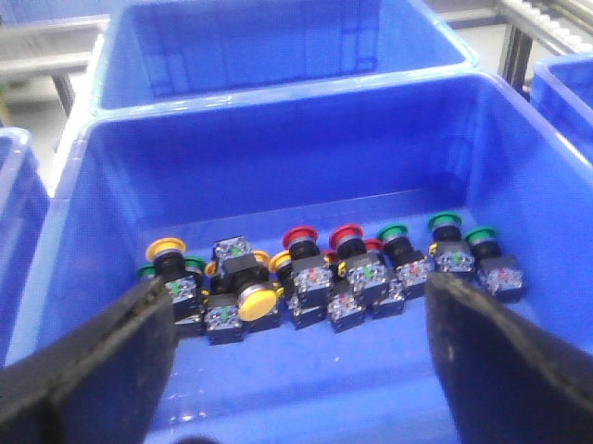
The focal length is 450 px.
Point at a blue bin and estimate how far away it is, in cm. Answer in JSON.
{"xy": [170, 51], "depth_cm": 73.2}
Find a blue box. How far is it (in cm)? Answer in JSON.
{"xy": [23, 196], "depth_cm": 40.5}
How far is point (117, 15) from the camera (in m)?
0.644
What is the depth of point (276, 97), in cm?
46.2
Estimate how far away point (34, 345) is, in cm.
27.2
